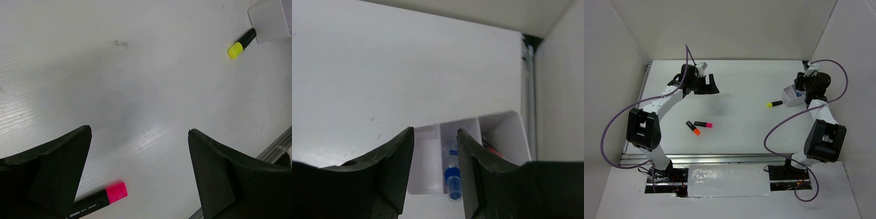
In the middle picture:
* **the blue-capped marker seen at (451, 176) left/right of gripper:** right
